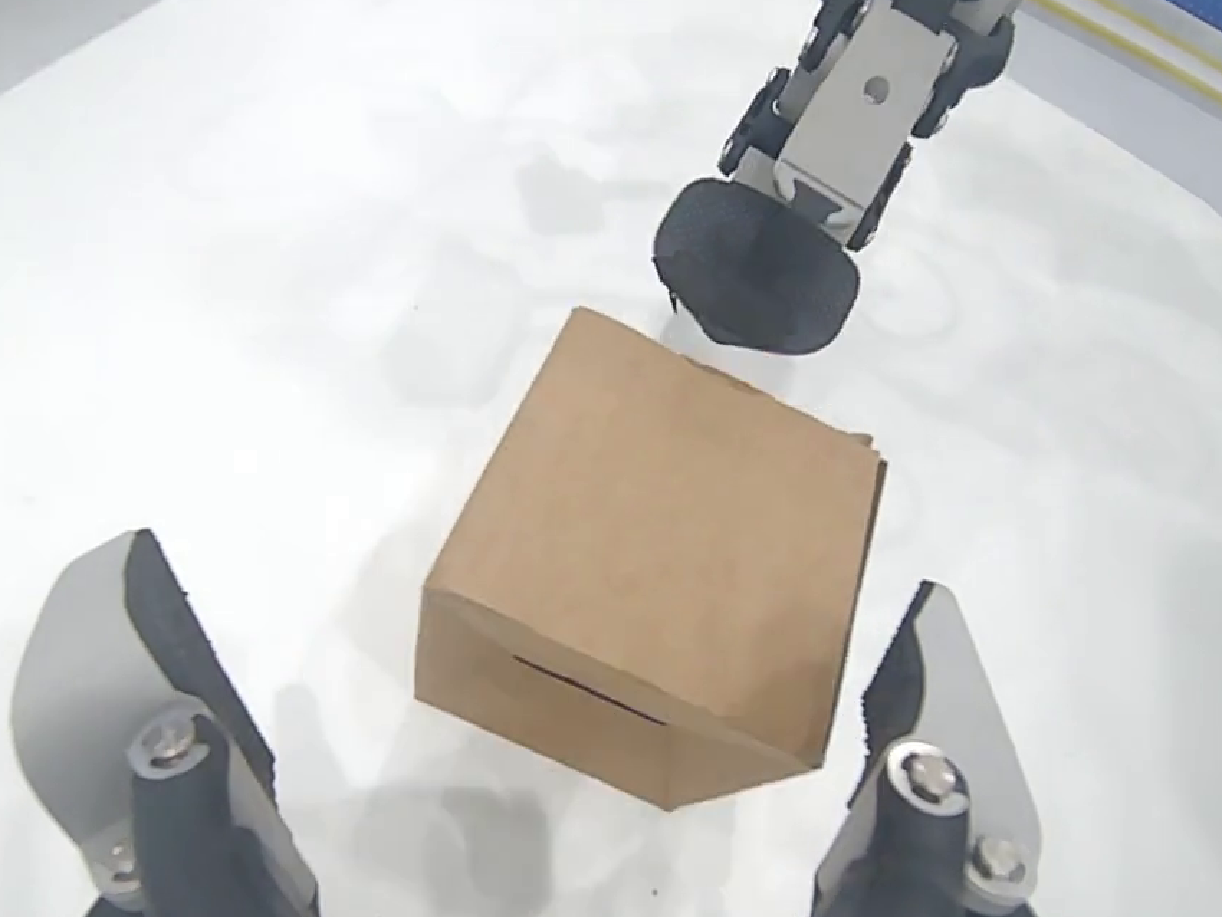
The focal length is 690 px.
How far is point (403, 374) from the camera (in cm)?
24.2
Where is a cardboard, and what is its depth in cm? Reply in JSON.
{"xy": [643, 581], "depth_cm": 13.3}
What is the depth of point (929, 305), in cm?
32.8
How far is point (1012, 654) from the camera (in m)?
0.248
